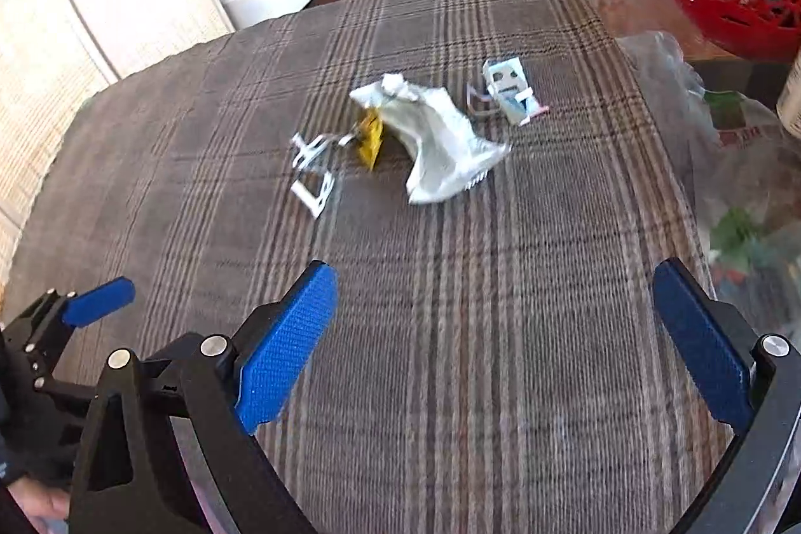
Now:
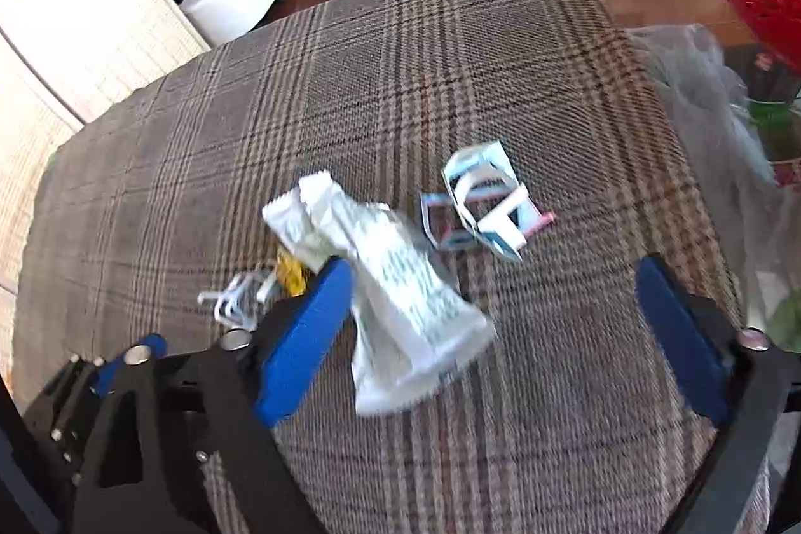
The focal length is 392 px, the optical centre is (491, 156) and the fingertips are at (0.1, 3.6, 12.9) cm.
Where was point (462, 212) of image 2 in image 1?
[492, 94]
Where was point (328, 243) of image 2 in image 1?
[403, 104]
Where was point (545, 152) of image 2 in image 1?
[544, 77]
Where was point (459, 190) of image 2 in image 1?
[491, 80]
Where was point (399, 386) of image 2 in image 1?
[442, 189]
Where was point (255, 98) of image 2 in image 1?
[329, 45]
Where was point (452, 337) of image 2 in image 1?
[483, 153]
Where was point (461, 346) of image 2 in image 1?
[487, 160]
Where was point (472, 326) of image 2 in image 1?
[495, 149]
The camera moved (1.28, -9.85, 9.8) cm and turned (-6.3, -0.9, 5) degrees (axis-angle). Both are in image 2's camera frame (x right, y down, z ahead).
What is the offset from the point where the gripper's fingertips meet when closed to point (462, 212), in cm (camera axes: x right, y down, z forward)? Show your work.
Match in image 1: (492, 94)
Lens distortion: small
Corrected for the turn = (492, 94) rotated by (6.3, 0.9, -5) degrees = (491, 49)
Parallax in y = 49 - 212 = -163 px
Pixels from centre = 49 - 156 = -107 px
Depth = (focal length * move down - pixels from centre * move ahead) / parallax = (392 * (-9.85) - (-107) * 9.8) / (-163) = (-3861.2 - (-1048.6)) / (-163) = -2812.6 / (-163) = 17.3 cm
Right of the camera = (x - centre x) * depth / focal length = (462 - 491) * 17.3 / 392 = -1.3 cm
Down from the camera = (y - centre y) * depth / focal length = (212 - 156) * 17.3 / 392 = 2.5 cm
From the fingertips = (right, down, depth) - fingertips = (-1.3, 2.5, 17.3) - (0.1, 3.6, 12.9) = (-1.4, -1.1, 4.4) cm
Would the fingertips close on that exact spot? no
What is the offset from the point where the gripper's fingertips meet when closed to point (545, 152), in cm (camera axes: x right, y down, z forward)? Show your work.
Match in image 1: (544, 77)
Lens distortion: small
Corrected for the turn = (544, 77) rotated by (6.3, 0.9, -5) degrees = (543, 26)
Parallax in y = 26 - 152 = -126 px
Pixels from centre = 26 - 156 = -130 px
Depth = (focal length * move down - pixels from centre * move ahead) / parallax = (392 * (-9.85) - (-130) * 9.8) / (-126) = (-3861.2 - (-1274)) / (-126) = -2587.2 / (-126) = 20.5 cm
Right of the camera = (x - centre x) * depth / focal length = (545 - 491) * 20.5 / 392 = 2.8 cm
Down from the camera = (y - centre y) * depth / focal length = (152 - 156) * 20.5 / 392 = -0.2 cm
From the fingertips = (right, down, depth) - fingertips = (2.8, -0.2, 20.5) - (0.1, 3.6, 12.9) = (2.7, -3.8, 7.6) cm
Would the fingertips close on that exact spot? no
